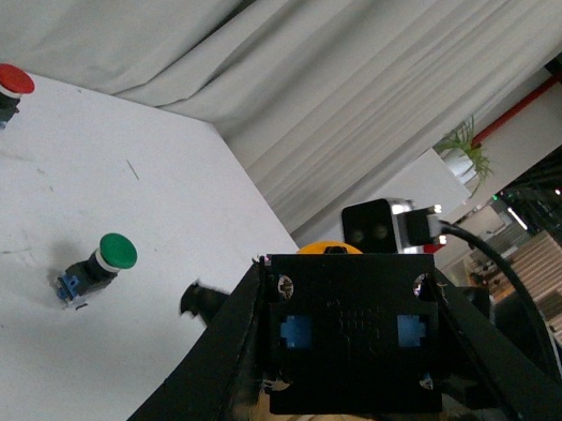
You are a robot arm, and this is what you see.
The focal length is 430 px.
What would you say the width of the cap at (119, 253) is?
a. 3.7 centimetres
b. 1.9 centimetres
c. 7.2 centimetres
a
